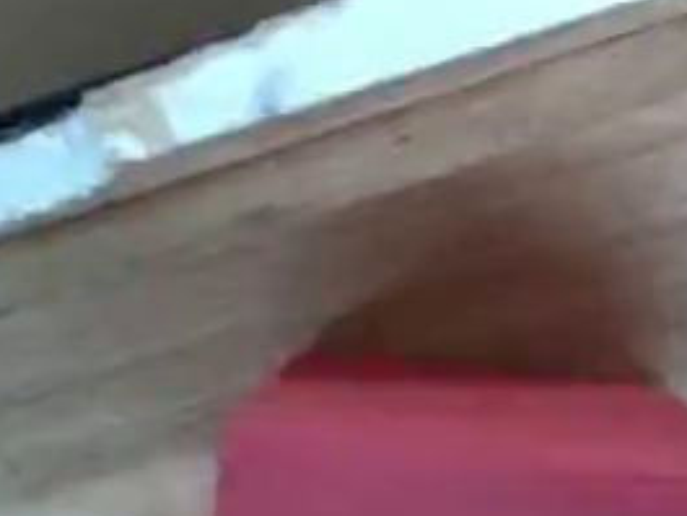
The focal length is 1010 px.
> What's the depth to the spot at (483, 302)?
Depth: 16.5 cm.
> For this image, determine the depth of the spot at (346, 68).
The camera is 9.0 cm from the spot at (346, 68).
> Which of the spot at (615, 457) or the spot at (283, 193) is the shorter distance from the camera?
The spot at (615, 457), by the look of it.
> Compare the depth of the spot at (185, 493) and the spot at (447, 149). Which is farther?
The spot at (185, 493) is further away.
